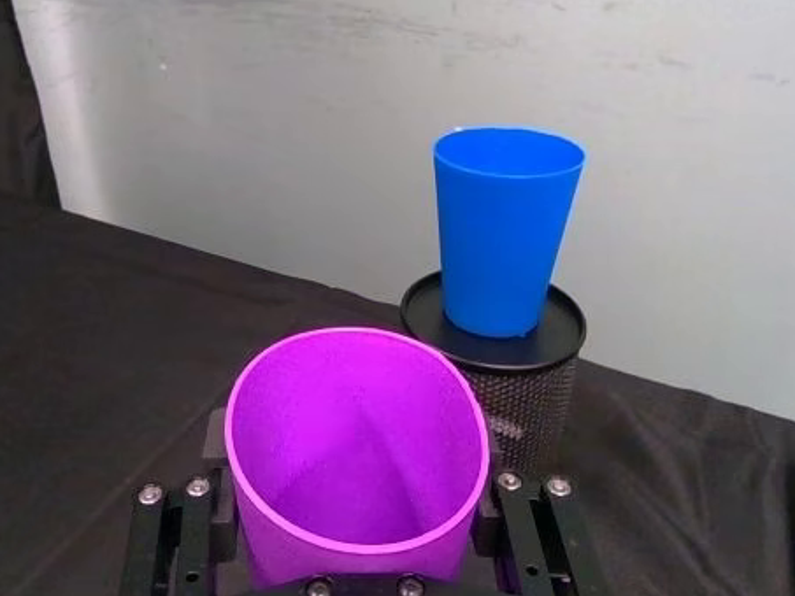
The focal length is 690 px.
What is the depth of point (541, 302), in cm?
31.2
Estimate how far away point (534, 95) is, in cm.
69.5
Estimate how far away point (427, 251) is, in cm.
83.0
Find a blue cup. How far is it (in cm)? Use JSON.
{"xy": [506, 181], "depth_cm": 27.0}
